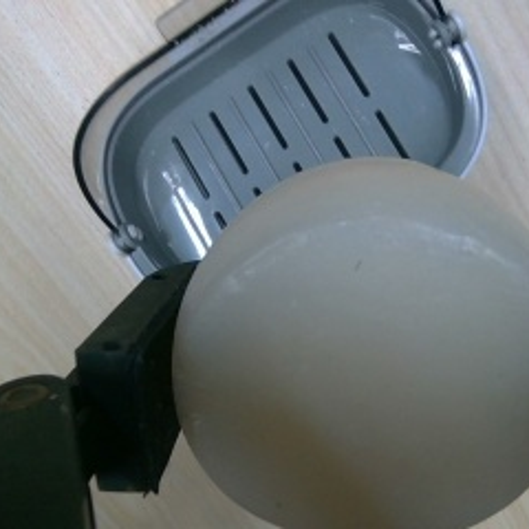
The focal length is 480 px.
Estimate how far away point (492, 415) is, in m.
0.073
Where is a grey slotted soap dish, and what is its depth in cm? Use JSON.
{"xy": [298, 82], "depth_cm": 17.0}
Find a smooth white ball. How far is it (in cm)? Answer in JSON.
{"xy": [380, 342], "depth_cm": 6.9}
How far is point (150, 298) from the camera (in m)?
0.081
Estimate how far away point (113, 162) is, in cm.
16.0
